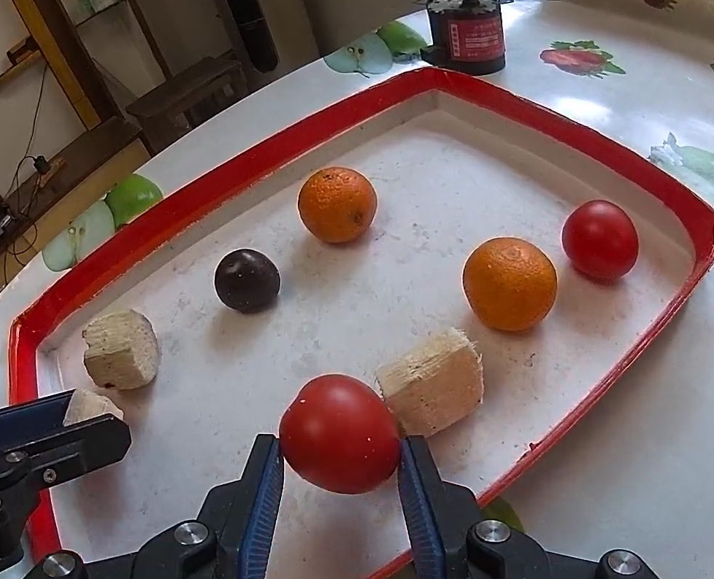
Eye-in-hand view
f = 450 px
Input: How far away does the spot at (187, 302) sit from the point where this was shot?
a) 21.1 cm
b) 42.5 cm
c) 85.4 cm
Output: a
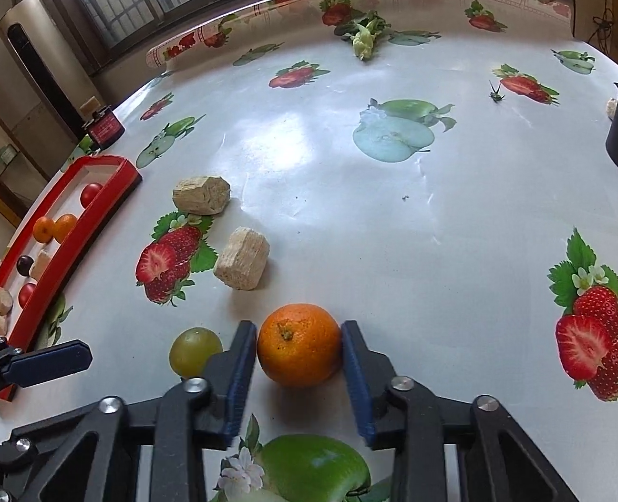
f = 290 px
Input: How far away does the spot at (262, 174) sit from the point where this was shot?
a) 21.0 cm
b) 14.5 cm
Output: a
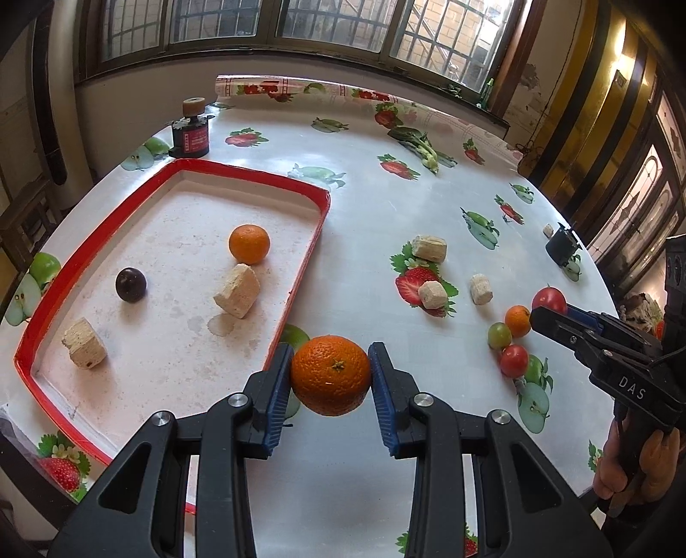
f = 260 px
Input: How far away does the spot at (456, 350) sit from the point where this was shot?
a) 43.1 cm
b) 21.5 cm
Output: b
